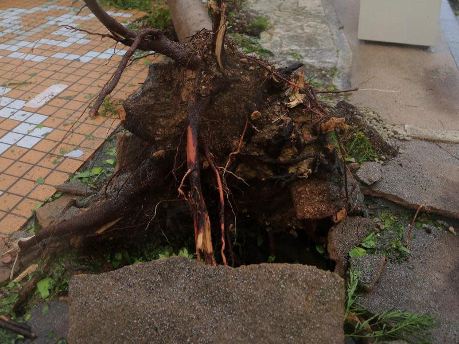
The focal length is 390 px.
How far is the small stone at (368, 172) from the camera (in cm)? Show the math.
Edge pixels: (355, 173), (381, 173)
True span ≈ 20.0 cm
Span in the image = 381 − 355 = 26 px
Distance = focal length × true span / span in the image = 390 × 20.0 / 26 = 300.0 cm
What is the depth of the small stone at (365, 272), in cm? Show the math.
Edge pixels: (368, 254), (367, 291)
True span ≈ 22.2 cm
Span in the image = √((368 − 367)² + (291 − 254)²) = 37 px
Distance = focal length × true span / span in the image = 390 × 22.2 / 37 = 234.0 cm
